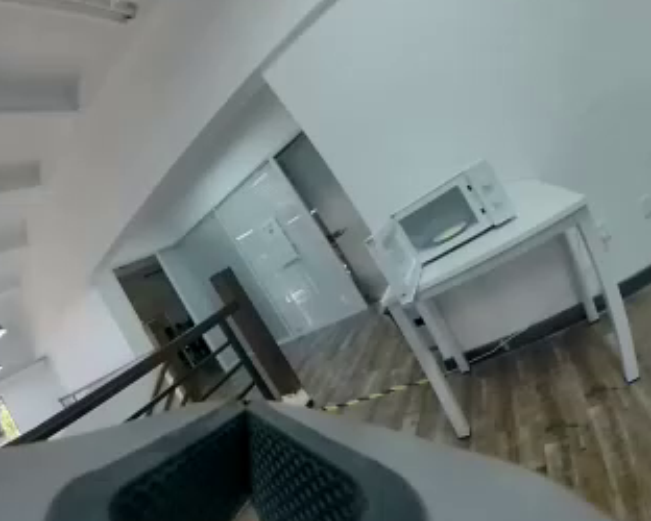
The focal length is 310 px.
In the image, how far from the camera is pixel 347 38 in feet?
4.944

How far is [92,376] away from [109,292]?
1966 millimetres

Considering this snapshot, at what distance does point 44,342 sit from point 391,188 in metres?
6.975

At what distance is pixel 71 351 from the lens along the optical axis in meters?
4.470

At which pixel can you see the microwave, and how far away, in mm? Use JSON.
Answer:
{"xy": [455, 215], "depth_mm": 1293}

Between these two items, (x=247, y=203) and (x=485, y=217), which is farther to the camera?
(x=247, y=203)

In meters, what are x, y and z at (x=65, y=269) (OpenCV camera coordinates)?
(-3.498, 0.159, 3.369)

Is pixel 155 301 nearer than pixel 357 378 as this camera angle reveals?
No

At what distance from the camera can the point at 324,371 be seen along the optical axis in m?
3.060

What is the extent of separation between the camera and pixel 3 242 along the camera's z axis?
3.206m

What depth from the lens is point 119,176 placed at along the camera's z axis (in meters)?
2.392

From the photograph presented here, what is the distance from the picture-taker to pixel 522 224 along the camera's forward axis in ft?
3.568

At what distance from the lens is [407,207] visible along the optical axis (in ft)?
4.311

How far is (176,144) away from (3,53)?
175.9 cm

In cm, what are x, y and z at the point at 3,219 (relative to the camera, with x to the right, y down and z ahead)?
(-448.3, -56.1, 297.6)

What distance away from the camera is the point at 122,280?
13.777 ft

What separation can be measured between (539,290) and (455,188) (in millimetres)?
821
